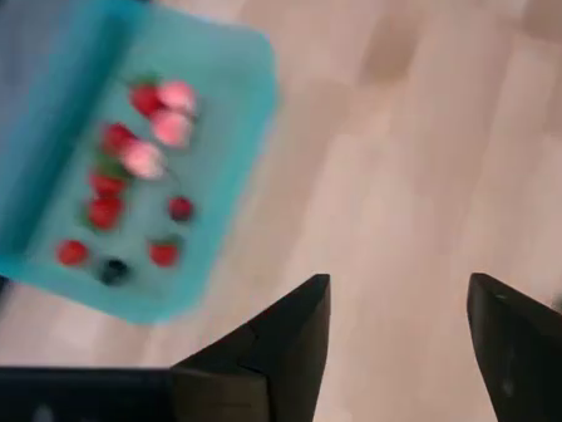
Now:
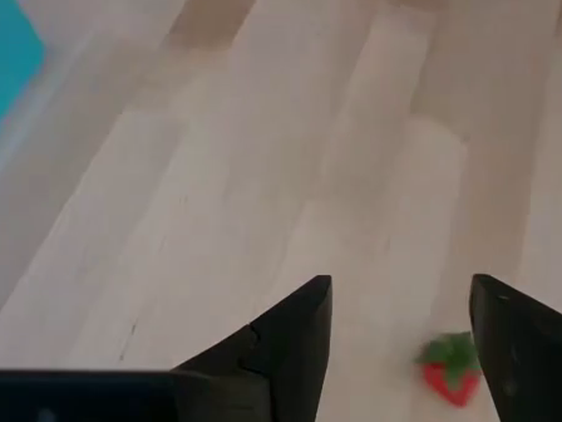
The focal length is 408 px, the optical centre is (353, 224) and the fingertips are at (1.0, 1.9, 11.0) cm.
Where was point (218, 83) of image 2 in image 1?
[402, 108]
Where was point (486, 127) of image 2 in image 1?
out of view
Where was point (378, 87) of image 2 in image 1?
[518, 109]
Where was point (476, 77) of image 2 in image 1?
out of view
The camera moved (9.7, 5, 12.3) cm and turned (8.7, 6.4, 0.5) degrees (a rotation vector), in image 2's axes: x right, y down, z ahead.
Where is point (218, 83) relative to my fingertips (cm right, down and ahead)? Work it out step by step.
Match in image 1: (402, 108)
Lens distortion: small
Corrected for the turn = (402, 108) rotated by (-8.7, -6.4, -0.5) degrees = (355, 173)
Shift in x = 355 - 218 = 137 px
Pixels from centre = 355 - 353 = 2 px
Depth = (focal length × move right - pixels from centre × move ahead) / shift = (408 × 9.7 - 2 × 12.3) / 137 = (3957.6 - 24.6) / 137 = 3933 / 137 = 28.7 cm
Right of the camera = (x - centre x) × depth / focal length = (218 - 353) × 28.7 / 408 = -9.5 cm
Down from the camera = (y - centre y) × depth / focal length = (83 - 224) × 28.7 / 408 = -9.9 cm
Offset = (right, down, depth) - fingertips = (-9.5, -9.9, 28.7) - (1.0, 1.9, 11.0) = (-10.5, -11.8, 17.7) cm
Between the fingers? no
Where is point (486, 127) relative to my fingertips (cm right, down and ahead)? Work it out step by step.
Match in image 1: out of view, so can't triangulate
Estimated depth ≈ 29.6 cm
Right of the camera = (x - centre x) × depth / focal length = (486 - 353) × 29.6 / 408 = 9.6 cm
Down from the camera = (y - centre y) × depth / focal length = (127 - 224) × 29.6 / 408 = -7.0 cm
Offset = (right, down, depth) - fingertips = (9.6, -7.0, 29.6) - (1.0, 1.9, 11.0) = (8.6, -8.9, 18.6) cm
Between the fingers? no
